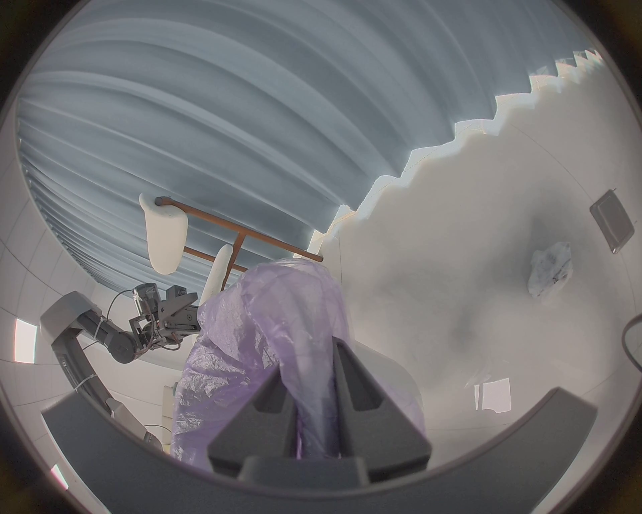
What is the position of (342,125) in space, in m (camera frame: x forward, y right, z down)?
(0.444, 0.068, -0.398)

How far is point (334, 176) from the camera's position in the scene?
0.60 meters

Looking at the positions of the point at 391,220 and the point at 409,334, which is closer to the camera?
the point at 409,334

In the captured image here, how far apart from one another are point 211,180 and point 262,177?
240mm

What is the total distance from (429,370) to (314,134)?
0.75m

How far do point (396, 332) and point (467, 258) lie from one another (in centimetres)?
26.6

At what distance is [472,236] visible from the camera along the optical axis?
343 millimetres

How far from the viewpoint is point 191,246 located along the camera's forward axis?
0.83 m

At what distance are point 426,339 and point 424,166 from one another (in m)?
0.57

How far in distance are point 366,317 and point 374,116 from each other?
0.64 m

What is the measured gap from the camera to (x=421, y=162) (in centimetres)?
54.5

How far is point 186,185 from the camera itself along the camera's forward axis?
59.1 cm

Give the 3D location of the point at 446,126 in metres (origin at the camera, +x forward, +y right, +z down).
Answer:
(0.383, 0.394, -0.409)

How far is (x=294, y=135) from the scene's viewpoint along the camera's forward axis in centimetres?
48.4

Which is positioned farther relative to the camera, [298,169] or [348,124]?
[298,169]

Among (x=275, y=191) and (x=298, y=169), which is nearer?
(x=298, y=169)

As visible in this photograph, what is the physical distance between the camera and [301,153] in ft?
1.70

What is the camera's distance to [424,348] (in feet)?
1.15

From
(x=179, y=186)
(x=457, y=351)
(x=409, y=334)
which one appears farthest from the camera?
(x=179, y=186)

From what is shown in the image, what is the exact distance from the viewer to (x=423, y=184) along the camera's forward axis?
1.679ft

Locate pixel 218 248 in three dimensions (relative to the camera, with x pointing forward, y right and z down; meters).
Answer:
(0.888, -0.574, -0.048)

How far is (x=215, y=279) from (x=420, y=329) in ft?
1.91

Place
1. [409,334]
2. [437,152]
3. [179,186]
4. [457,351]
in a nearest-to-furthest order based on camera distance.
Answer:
1. [457,351]
2. [409,334]
3. [437,152]
4. [179,186]
